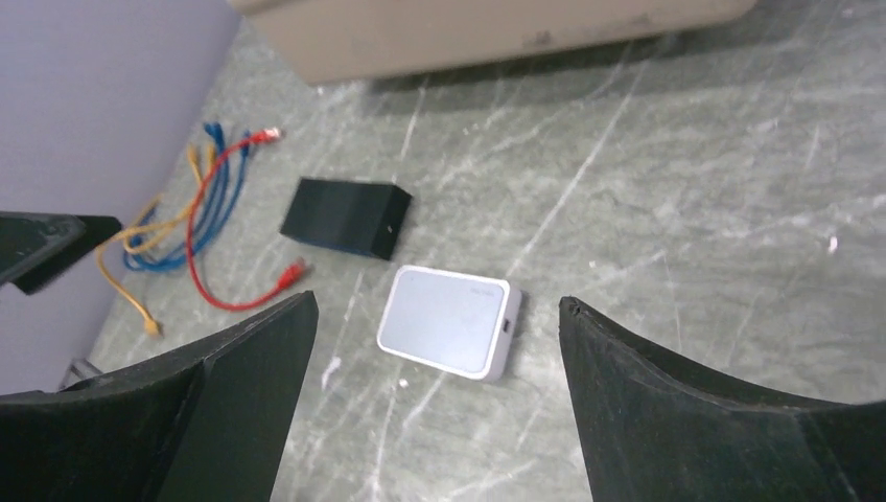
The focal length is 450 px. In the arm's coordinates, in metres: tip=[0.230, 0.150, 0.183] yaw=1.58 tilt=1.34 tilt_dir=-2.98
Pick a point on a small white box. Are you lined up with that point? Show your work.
Small white box: pixel (447, 320)
Where the gripper would land, going straight down: (594, 377)
Offset right in the picture ≈ -0.094 m
Offset up in the picture ≈ 0.044 m
Picture right, in the arm's axes = (cos(yaw), sin(yaw)) = (cos(1.58), sin(1.58)) = (-0.009, 1.000)
Picture up, in the arm's axes = (-sin(yaw), cos(yaw)) = (-1.000, -0.009)
Move = offset right × picture right + offset up × picture up = -0.094 × (-0.009, 1.000) + 0.044 × (-1.000, -0.009) = (-0.043, -0.094) m
New position = tip + move = (0.230, 0.150) + (-0.043, -0.094) = (0.187, 0.056) m
Distance to move = √((-0.043)² + (-0.094)²) = 0.103 m
Lined up (within 0.02 m)? 0.103 ≥ 0.02, so no
